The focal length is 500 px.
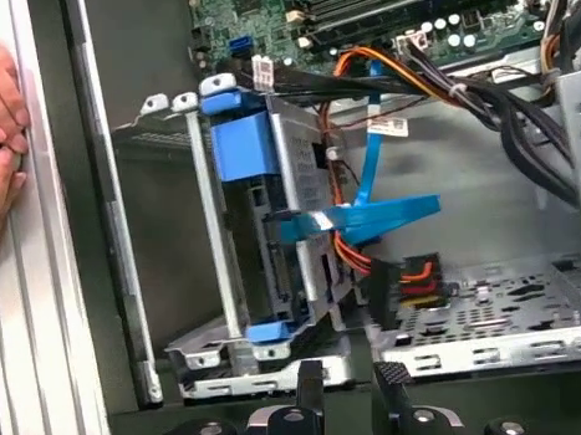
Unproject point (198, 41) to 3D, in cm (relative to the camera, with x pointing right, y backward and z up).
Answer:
(-7.1, -37.7, 13.6)

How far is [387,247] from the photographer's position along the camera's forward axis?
36.7cm

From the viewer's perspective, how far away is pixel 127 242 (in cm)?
23.9

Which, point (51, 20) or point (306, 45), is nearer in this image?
point (51, 20)

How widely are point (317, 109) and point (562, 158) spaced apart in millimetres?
149

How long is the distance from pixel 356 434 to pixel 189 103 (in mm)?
162

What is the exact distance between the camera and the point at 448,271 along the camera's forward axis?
35.4cm

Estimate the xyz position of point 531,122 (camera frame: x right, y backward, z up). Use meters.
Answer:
(0.124, -0.244, 0.049)

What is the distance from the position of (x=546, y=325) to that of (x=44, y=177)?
0.437 metres

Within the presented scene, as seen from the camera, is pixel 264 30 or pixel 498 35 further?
pixel 264 30

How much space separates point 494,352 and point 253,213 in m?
0.119

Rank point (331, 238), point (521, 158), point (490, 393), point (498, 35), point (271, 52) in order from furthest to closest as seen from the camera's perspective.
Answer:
point (271, 52)
point (498, 35)
point (331, 238)
point (521, 158)
point (490, 393)

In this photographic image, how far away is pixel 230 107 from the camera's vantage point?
22.3 cm

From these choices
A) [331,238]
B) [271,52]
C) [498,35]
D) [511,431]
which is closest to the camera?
[511,431]

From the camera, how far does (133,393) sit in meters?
0.236

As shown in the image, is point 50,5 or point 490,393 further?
point 50,5

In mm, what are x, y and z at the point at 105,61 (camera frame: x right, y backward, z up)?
(-99, -264, 83)

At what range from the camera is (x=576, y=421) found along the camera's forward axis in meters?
0.174

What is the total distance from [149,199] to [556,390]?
9.15 inches

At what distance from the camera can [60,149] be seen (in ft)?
0.781

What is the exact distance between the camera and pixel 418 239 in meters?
0.359

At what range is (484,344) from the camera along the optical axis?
0.186 meters

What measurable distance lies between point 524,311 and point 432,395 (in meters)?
0.090
